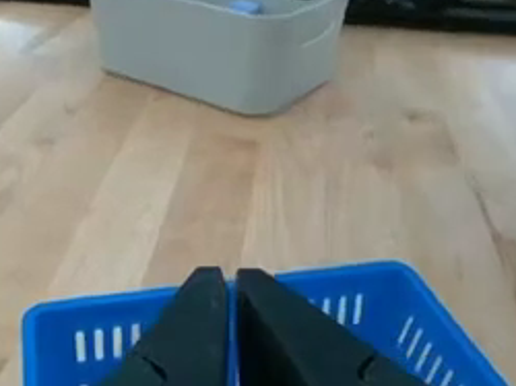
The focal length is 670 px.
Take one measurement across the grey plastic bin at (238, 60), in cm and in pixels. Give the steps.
Physical span ≈ 20.9 cm
Opposite edges: (91, 7), (334, 55)
Apparent span = √((334 - 91)² + (55 - 7)²) = 248 px
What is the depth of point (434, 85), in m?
0.587
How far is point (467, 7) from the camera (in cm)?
73.9
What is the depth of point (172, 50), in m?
0.536
